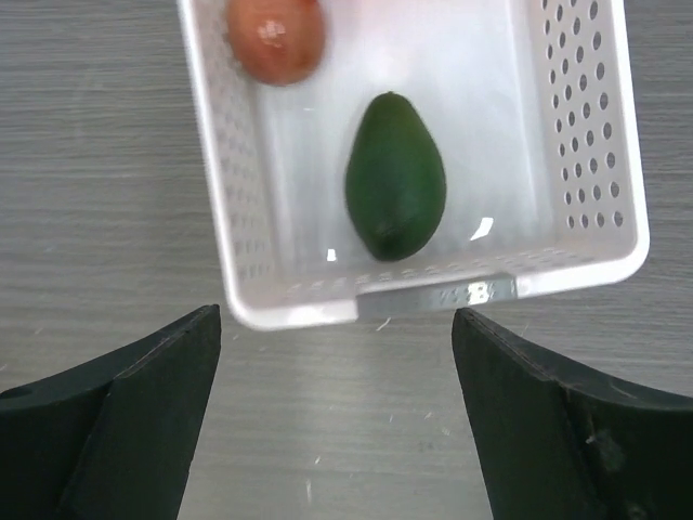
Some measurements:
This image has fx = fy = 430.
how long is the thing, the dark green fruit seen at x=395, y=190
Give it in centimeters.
8.8 cm
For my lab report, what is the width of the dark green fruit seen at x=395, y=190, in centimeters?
5.7 cm
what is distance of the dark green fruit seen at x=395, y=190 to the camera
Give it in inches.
9.0 in
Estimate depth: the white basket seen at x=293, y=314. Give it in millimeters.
215 mm
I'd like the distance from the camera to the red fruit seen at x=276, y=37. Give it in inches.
9.3 in
